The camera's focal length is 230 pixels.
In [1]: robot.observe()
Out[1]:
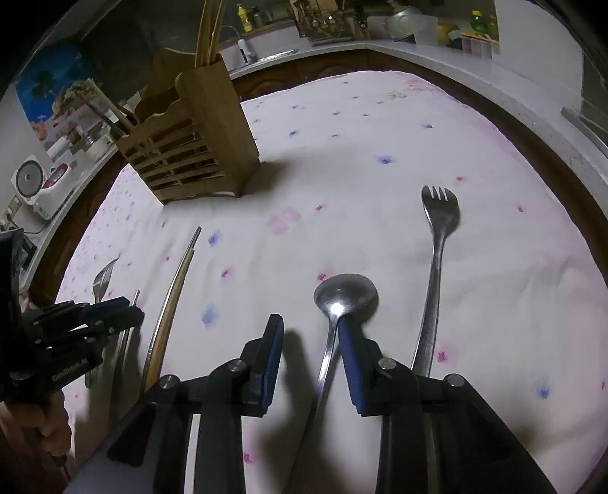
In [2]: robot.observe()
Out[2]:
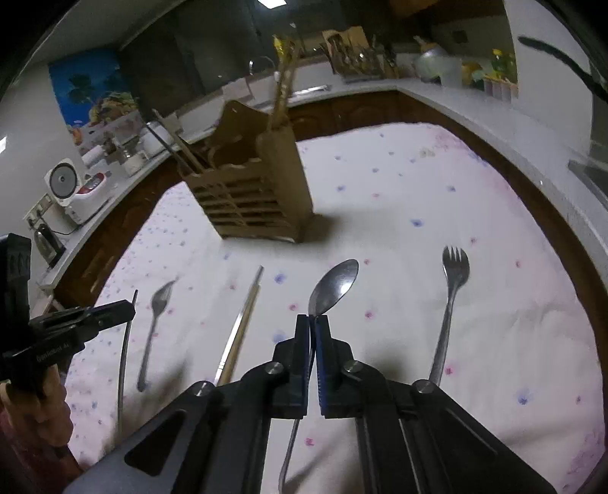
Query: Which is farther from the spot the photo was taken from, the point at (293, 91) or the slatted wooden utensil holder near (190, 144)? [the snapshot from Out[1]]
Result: the point at (293, 91)
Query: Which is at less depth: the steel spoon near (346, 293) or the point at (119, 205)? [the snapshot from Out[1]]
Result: The steel spoon near (346, 293) is nearer the lens.
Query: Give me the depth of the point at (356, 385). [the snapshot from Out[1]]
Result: 75 millimetres or so.
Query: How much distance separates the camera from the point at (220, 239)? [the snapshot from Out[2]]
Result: I'd say 342 millimetres.
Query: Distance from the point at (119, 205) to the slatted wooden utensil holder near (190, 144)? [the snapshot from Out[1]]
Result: Best guess: 309 millimetres.
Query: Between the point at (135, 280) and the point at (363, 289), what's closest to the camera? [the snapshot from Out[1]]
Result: The nearer one is the point at (363, 289).
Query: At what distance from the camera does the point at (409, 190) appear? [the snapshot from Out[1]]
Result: 169 millimetres or so.
